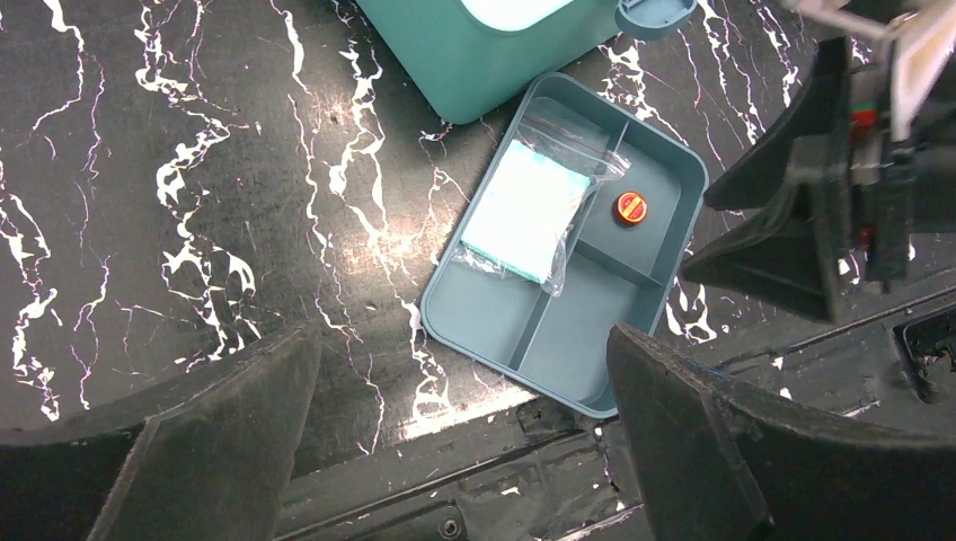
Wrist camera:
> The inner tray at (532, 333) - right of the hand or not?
Yes
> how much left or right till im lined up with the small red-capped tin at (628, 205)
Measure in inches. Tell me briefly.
I'd say 4.9 inches to the right.
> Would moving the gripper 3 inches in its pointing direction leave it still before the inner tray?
Yes
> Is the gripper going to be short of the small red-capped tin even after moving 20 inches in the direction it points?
No
